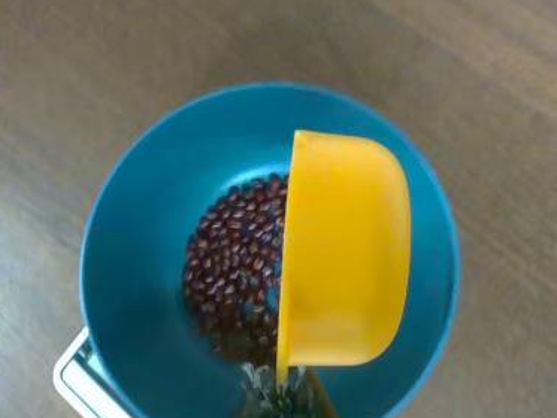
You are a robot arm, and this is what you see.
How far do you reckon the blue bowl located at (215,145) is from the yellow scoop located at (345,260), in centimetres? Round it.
That's roughly 18 centimetres.

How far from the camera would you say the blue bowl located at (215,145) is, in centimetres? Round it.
It's about 26 centimetres away.

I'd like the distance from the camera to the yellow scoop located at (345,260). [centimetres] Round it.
Around 9 centimetres.

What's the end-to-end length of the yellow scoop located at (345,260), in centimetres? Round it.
It comes to about 5 centimetres.

